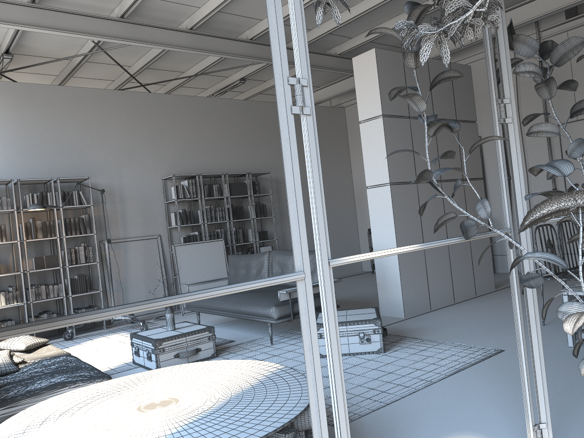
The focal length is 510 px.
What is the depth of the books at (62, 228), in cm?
736.5
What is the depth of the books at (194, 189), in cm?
864.4
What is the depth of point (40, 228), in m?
7.147
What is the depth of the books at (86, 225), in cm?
758.5
